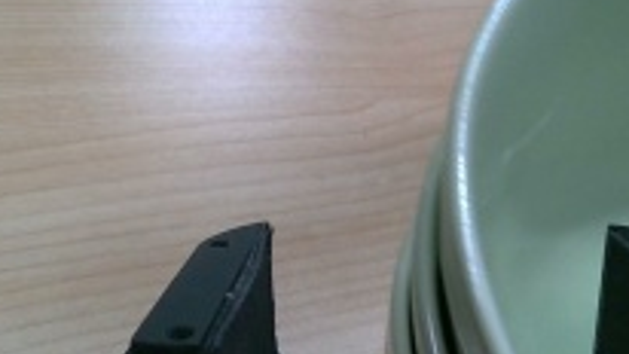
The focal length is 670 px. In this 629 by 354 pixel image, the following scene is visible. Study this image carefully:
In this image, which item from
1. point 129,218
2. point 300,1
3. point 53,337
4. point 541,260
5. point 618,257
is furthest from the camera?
point 300,1

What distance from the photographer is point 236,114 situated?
21.7 centimetres

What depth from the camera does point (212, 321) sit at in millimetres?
76

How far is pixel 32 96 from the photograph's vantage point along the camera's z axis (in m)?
0.208

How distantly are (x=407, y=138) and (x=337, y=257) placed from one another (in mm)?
57

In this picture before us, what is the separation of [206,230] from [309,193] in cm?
3.3

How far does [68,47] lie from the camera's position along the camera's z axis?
0.225m

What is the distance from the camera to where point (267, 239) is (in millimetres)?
101

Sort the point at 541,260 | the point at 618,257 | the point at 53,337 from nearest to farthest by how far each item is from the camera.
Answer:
the point at 618,257, the point at 541,260, the point at 53,337

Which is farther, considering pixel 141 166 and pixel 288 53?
pixel 288 53

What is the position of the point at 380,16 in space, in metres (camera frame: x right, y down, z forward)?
(0.027, -0.063, 0.268)

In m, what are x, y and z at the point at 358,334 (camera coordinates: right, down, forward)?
(0.012, 0.041, 0.170)

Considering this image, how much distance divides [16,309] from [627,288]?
0.446 feet

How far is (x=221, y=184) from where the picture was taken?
0.196 meters

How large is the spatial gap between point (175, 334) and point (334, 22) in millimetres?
202

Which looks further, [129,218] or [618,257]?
[129,218]

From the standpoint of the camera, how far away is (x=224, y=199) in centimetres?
19.3

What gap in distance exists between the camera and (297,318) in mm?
170

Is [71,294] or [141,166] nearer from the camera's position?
[71,294]

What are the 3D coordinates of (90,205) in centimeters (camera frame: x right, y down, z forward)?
(-5.9, 0.8, 18.4)

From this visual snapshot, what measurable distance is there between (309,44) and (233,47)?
0.028 meters

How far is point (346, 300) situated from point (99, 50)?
0.388ft

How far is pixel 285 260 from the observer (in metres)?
0.182
